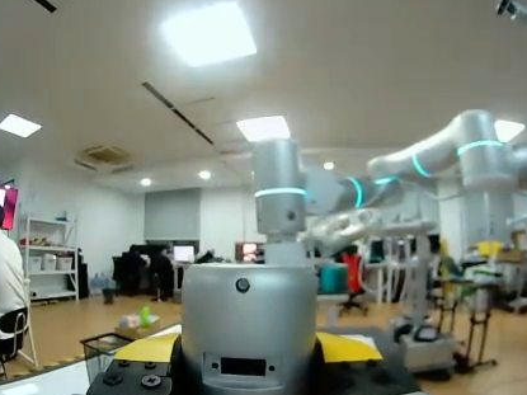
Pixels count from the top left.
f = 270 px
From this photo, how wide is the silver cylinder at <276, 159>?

Maybe 8.9 centimeters.

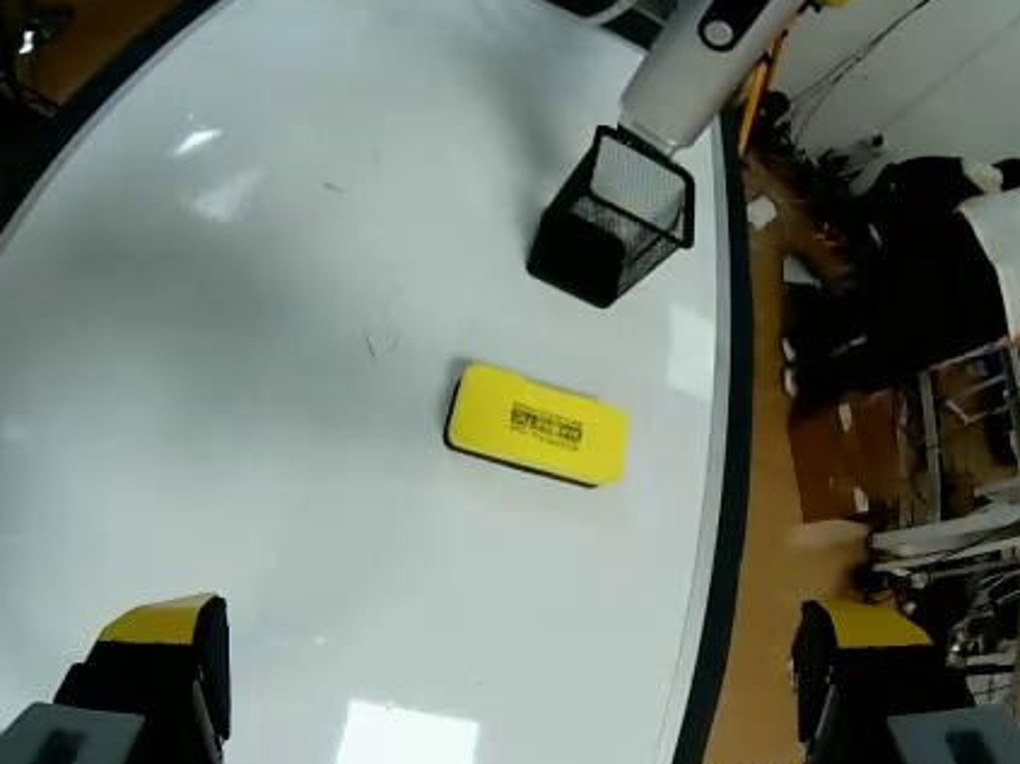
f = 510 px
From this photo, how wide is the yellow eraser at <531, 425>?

Maybe 5.0 centimeters.

